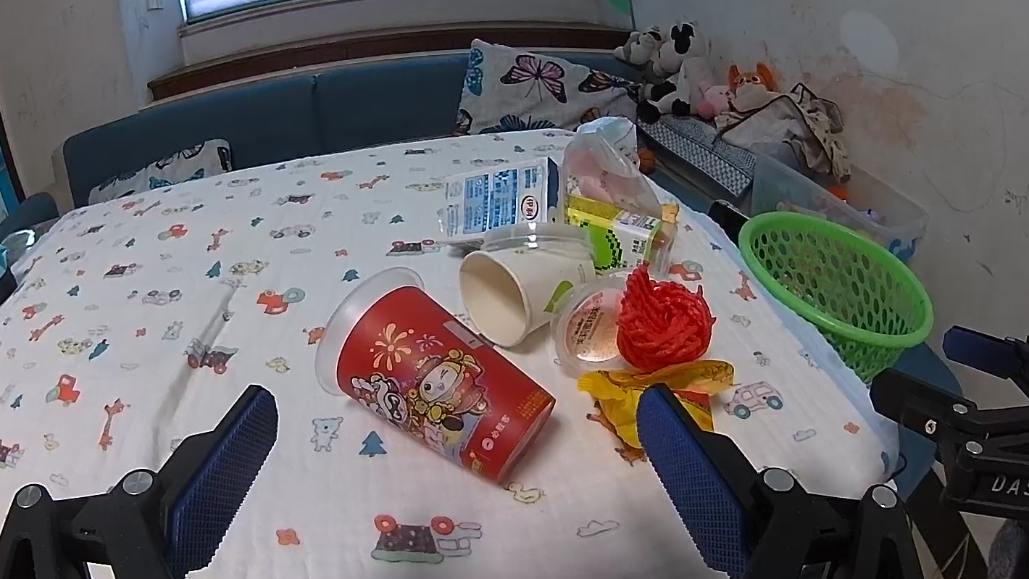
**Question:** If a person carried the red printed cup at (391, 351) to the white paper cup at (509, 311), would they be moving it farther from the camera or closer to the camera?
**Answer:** Farther.

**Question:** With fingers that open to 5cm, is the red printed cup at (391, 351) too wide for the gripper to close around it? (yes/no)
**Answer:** Yes.

